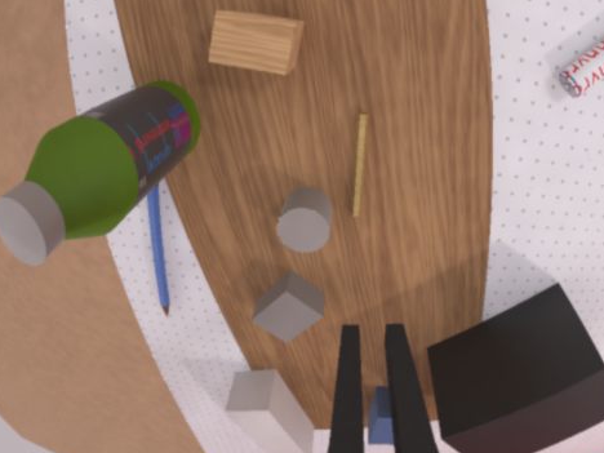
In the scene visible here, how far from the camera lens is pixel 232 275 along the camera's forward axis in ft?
0.933

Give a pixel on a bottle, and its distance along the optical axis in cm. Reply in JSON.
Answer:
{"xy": [97, 169], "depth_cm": 13.4}

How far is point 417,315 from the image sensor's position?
11.20 inches

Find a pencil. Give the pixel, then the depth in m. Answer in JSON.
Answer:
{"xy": [158, 247], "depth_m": 0.268}

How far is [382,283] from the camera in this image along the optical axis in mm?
270

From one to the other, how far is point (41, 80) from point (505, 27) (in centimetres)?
149.9

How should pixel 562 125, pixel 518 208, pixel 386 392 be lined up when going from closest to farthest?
pixel 562 125 → pixel 518 208 → pixel 386 392

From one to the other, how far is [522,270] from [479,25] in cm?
18.4

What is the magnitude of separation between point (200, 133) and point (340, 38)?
104 mm

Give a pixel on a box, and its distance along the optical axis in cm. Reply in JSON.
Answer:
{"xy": [519, 381], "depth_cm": 21.7}

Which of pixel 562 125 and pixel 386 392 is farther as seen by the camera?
pixel 386 392

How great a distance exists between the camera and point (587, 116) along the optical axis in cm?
18.3

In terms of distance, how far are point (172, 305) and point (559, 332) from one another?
0.318m

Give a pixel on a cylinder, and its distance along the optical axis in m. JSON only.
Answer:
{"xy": [305, 220], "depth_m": 0.217}

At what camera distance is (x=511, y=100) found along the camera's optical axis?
0.188 meters

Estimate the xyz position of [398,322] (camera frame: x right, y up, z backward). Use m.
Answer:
(0.077, -0.079, -0.290)

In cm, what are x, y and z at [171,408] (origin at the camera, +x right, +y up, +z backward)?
(-87.7, -117.7, -214.2)

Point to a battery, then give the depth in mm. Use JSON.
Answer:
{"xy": [602, 60], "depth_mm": 148}

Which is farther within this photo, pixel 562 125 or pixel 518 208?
pixel 518 208

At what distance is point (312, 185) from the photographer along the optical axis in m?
0.235

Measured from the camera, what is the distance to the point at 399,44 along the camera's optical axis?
0.182 metres

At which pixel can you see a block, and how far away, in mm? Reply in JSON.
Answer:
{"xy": [289, 307], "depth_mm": 261}

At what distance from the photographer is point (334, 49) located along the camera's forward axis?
0.620 ft
